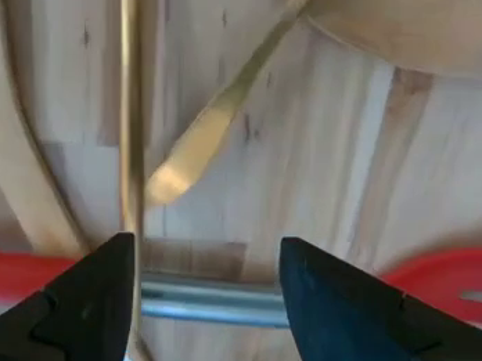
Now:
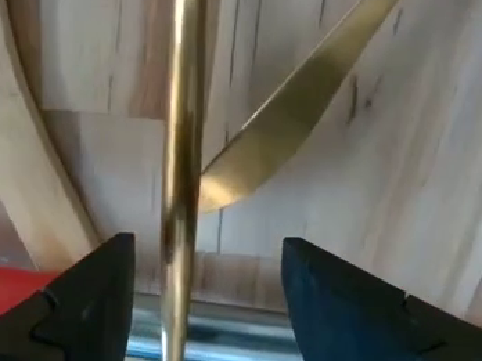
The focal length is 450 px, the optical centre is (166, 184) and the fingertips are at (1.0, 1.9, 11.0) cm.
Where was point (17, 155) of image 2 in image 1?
[21, 174]
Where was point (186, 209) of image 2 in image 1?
[136, 206]
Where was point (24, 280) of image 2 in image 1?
[29, 260]
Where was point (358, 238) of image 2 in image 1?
[261, 221]
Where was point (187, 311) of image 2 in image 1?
[142, 275]
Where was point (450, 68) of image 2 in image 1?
[307, 107]
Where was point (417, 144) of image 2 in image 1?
[293, 156]
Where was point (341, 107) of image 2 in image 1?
[239, 134]
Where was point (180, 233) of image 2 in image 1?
[133, 222]
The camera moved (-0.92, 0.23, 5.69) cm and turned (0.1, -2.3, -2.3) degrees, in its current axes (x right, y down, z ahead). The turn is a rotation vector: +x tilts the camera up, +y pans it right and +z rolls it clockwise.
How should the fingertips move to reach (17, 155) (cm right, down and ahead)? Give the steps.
Match in image 1: (21, 174)
Lens distortion: small
With the camera's turn undone = (21, 174) rotated by (-0.1, 2.3, 2.3) degrees = (41, 170)
Disparity in x = 41 - 17 = 24 px
Pixels from centre = 41 - 166 = -125 px
Depth = (focal length × move right - pixels from centre × move ahead) / disparity = (450 × (-0.92) - (-125) × 5.69) / 24 = (-414 - (-711.25)) / 24 = 297.25 / 24 = 12.4 cm
Right of the camera = (x - centre x) × depth / focal length = (17 - 166) × 12.4 / 450 = -4.1 cm
Down from the camera = (y - centre y) × depth / focal length = (155 - 184) × 12.4 / 450 = -0.8 cm
Offset = (right, down, depth) - fingertips = (-4.1, -0.8, 12.4) - (1.0, 1.9, 11.0) = (-5.1, -2.7, 1.4) cm
Between the fingers? no
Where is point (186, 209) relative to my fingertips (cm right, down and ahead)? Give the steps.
Match in image 1: (136, 206)
Lens distortion: small
With the camera's turn undone = (136, 206) rotated by (-0.1, 2.3, 2.3) degrees = (153, 206)
Disparity in x = 153 - 186 = -33 px
Pixels from centre = 153 - 166 = -13 px
Depth = (focal length × move right - pixels from centre × move ahead) / disparity = (450 × (-0.92) - (-13) × 5.69) / (-33) = (-414 - (-73.97)) / (-33) = -340.03 / (-33) = 10.3 cm
Right of the camera = (x - centre x) × depth / focal length = (186 - 166) × 10.3 / 450 = 0.5 cm
Down from the camera = (y - centre y) × depth / focal length = (209 - 184) × 10.3 / 450 = 0.6 cm
Offset = (right, down, depth) - fingertips = (0.5, 0.6, 10.3) - (1.0, 1.9, 11.0) = (-0.5, -1.3, -0.7) cm
Between the fingers? maybe
